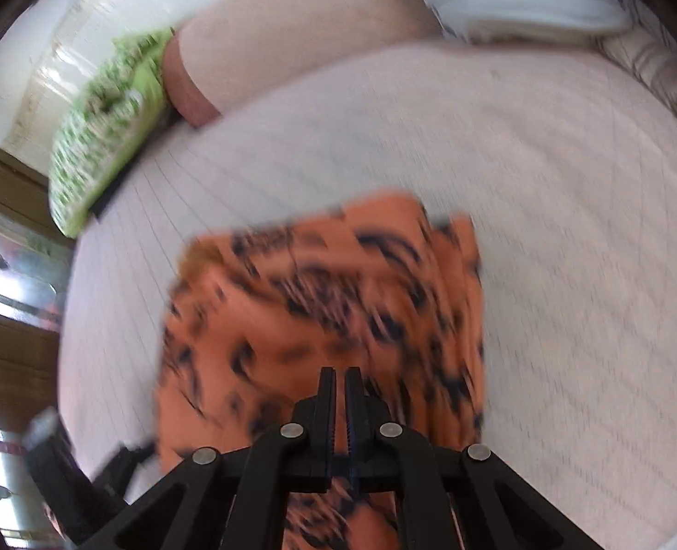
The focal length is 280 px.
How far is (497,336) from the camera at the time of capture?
0.524ft

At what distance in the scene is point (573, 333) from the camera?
137mm

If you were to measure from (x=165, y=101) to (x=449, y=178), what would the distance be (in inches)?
20.92

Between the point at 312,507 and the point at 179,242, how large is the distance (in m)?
0.331

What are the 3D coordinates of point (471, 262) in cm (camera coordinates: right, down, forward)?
(8.2, -0.9, 16.2)

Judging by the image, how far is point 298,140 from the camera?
0.303 metres

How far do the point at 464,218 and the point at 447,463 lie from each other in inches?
6.50

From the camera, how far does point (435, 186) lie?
0.215 metres

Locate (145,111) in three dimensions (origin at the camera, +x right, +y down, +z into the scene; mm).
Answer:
(-332, -293, 349)

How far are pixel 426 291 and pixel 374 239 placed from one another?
0.045 meters

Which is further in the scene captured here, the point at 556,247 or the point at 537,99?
the point at 537,99

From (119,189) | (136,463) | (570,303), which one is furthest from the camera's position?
(119,189)

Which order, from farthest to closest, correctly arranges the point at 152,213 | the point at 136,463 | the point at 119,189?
the point at 119,189 > the point at 152,213 > the point at 136,463

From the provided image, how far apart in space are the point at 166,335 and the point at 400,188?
9.29 inches

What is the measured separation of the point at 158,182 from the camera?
1.410 ft

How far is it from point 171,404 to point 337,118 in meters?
0.328

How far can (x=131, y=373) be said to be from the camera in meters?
0.283

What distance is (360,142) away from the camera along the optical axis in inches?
10.38

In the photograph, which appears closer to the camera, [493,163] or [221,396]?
[221,396]

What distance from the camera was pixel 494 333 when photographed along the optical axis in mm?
161

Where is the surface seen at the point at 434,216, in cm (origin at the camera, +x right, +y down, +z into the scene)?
(7.4, -4.6, 20.7)

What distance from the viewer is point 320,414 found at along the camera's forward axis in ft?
0.279

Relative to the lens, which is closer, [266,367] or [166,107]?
[266,367]
